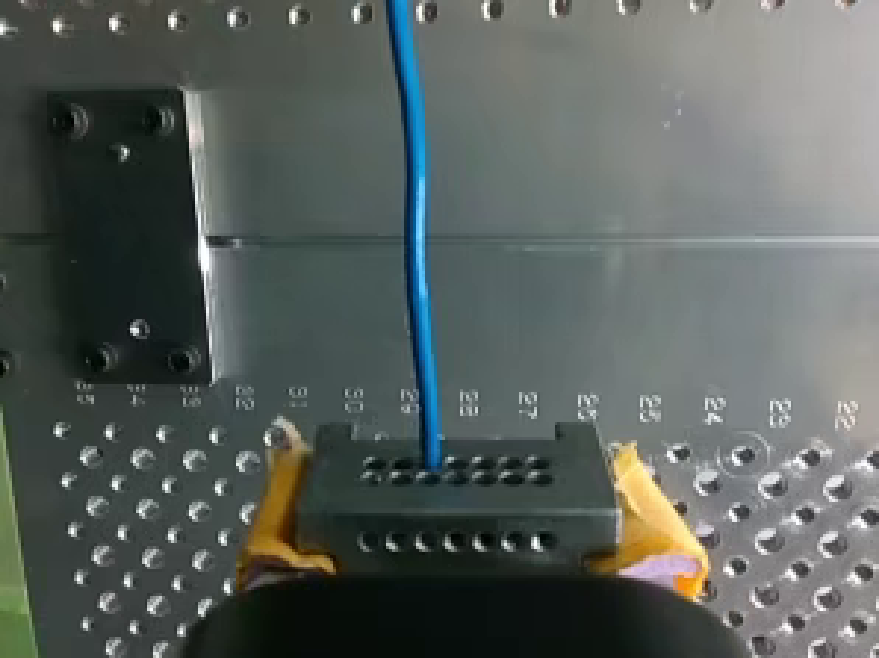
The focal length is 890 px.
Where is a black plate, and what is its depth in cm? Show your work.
Location: (128, 234)
Edge pixels: (110, 90), (135, 381)
Span in pixels = sqrt((135 - 110)^2 + (381 - 90)^2) = 292 px
Actual span: about 9.8 cm
Depth = focal length * actual span / span in pixels = 890 * 9.8 / 292 = 29.9 cm
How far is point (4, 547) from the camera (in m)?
0.345
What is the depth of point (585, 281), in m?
0.283
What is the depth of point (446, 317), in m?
0.293
